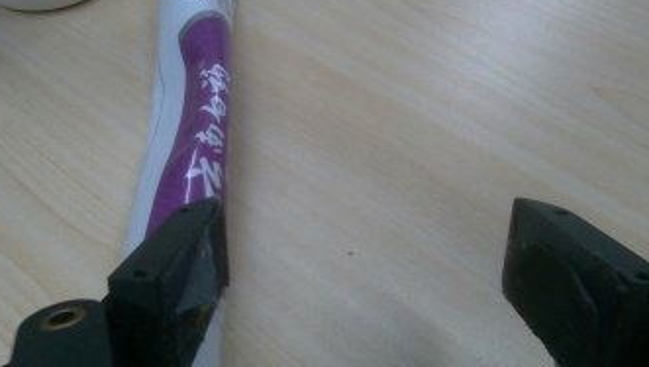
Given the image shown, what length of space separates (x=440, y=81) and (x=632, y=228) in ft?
0.313

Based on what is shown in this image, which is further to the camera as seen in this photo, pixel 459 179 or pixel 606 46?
pixel 606 46

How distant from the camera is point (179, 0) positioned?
0.166m

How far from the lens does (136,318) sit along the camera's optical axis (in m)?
0.066

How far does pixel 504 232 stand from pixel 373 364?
6.8 centimetres

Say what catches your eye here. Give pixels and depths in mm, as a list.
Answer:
- toothpaste tube (191,136): 134 mm

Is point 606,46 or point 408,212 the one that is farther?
point 606,46

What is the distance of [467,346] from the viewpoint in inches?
5.24

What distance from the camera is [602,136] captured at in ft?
0.586

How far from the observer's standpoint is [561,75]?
19.7 cm

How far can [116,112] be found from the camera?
17.8 cm

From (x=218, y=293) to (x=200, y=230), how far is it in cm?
1.7

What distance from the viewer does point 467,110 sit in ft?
0.602

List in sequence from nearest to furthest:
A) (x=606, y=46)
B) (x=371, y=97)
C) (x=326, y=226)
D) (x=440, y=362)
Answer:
(x=440, y=362) → (x=326, y=226) → (x=371, y=97) → (x=606, y=46)

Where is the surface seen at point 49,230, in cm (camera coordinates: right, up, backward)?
(-9.7, -1.7, -15.0)

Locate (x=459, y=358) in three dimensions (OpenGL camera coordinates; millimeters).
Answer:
(42, -55, -131)

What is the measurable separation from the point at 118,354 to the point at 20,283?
0.336 ft

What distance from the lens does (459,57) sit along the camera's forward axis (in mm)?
201
